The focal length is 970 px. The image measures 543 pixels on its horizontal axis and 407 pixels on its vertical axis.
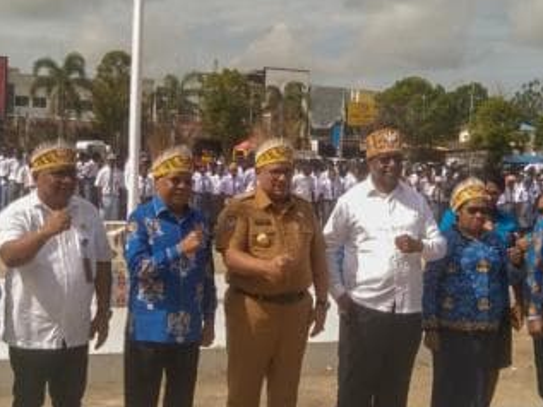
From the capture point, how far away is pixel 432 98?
66740mm

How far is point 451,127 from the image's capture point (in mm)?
63313

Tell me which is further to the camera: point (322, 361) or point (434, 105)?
point (434, 105)

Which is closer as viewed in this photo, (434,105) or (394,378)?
(394,378)

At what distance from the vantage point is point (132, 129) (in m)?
11.4

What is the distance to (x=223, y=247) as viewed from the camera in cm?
486

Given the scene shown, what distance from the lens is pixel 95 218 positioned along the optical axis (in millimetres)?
4768

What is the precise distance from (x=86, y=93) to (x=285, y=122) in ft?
148

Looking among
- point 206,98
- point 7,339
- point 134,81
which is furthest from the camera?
point 206,98

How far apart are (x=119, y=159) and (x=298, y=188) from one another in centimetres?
432

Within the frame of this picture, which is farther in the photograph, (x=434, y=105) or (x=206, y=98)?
(x=434, y=105)

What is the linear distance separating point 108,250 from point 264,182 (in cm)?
86

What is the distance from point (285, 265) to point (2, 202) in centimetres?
1898

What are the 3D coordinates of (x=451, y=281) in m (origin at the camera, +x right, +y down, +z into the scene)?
(1.02, 0.44, 5.51)

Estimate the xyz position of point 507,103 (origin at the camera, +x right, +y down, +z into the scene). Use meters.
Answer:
(14.61, -6.20, 59.95)

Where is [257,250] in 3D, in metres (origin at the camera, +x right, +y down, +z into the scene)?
(-0.07, 0.23, 4.81)

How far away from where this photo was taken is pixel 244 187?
76.0 ft

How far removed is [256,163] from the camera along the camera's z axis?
503cm

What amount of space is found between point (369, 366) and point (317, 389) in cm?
209

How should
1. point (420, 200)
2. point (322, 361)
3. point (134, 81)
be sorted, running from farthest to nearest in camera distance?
point (134, 81) > point (322, 361) > point (420, 200)

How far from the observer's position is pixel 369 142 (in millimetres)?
5353

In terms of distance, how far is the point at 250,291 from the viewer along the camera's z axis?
481cm

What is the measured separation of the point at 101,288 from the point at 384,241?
151 cm
